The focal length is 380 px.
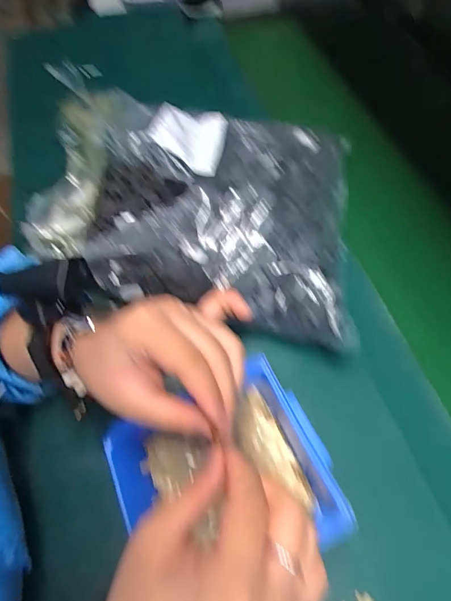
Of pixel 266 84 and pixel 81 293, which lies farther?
pixel 266 84

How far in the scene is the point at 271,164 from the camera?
1.141 feet

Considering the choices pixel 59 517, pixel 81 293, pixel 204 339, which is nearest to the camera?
pixel 204 339

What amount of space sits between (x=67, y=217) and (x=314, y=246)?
25.3 centimetres

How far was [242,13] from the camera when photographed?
30.01 inches

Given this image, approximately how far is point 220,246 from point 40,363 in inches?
6.67

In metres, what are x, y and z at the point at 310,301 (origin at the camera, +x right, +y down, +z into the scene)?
(0.072, 0.001, 0.320)

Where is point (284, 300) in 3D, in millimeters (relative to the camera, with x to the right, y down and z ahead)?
(51, 0, 327)

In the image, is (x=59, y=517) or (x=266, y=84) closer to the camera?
(x=59, y=517)

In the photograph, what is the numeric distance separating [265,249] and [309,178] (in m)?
0.089

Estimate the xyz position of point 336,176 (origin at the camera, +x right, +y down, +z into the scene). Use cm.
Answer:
(11.4, -12.8, 39.2)

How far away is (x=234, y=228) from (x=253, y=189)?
0.039m

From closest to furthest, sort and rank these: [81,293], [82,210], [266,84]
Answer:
1. [81,293]
2. [82,210]
3. [266,84]

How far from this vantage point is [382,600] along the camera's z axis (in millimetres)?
275

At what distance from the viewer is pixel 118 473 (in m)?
0.273

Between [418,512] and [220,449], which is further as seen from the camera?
[418,512]

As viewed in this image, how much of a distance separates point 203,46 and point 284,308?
0.571m

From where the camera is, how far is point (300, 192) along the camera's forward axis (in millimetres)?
344

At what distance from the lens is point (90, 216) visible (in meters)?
0.389

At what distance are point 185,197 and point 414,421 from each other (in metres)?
0.267

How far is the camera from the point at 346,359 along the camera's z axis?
342 mm

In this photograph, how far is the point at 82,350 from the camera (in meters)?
0.260

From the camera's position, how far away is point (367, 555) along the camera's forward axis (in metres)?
0.293
